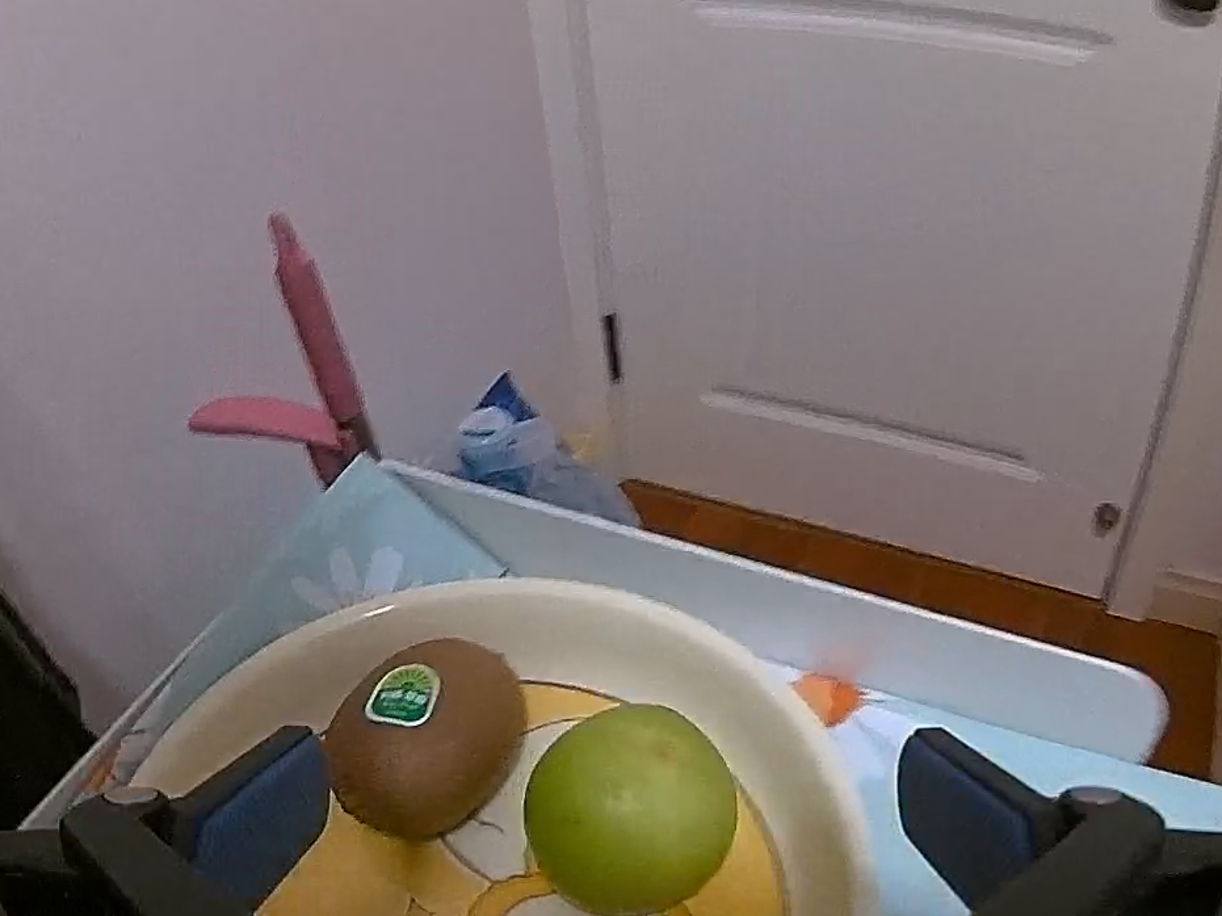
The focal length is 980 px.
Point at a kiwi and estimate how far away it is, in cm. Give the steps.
Location: (431, 739)
Edge pixels: (364, 675), (490, 801)
Span in pixels = sqrt((490 - 364)**2 + (801 - 675)**2) = 178 px
Physical span ~ 4.8 cm
Depth = focal length * physical span / span in pixels = 980 * 4.8 / 178 = 26.4 cm
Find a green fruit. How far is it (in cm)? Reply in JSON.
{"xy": [630, 811], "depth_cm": 21.8}
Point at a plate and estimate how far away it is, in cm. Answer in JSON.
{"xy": [809, 816], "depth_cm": 23.9}
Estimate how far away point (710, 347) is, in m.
1.349
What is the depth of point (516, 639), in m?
0.299
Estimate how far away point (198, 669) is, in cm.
27.4
